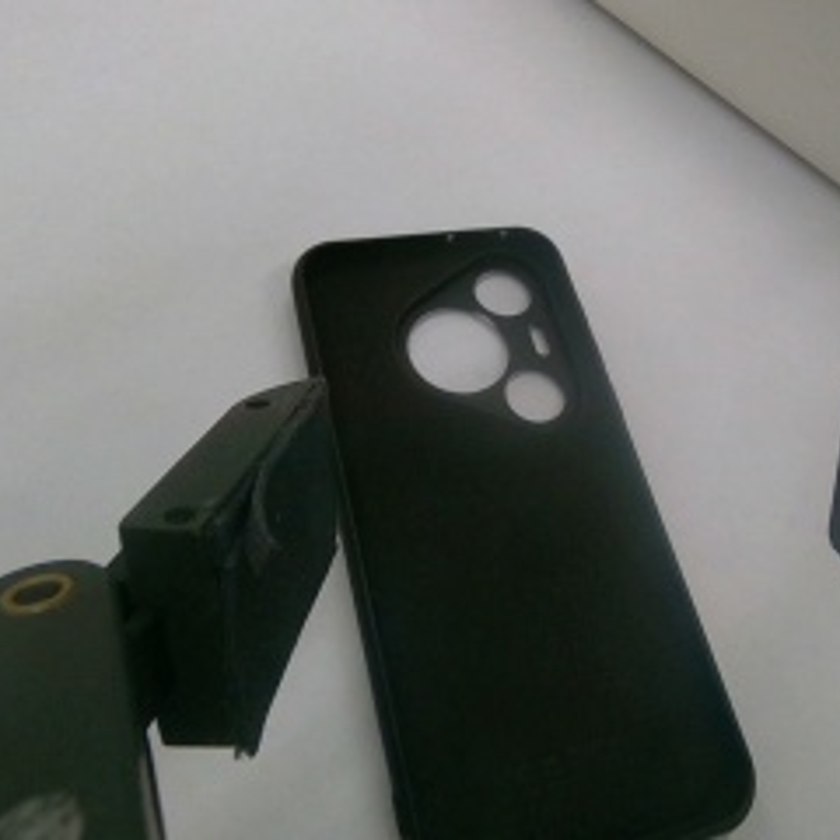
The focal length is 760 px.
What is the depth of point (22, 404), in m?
0.182
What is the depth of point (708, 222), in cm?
26.7
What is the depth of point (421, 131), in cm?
25.8
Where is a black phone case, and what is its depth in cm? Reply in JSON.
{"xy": [554, 715], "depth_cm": 17.1}
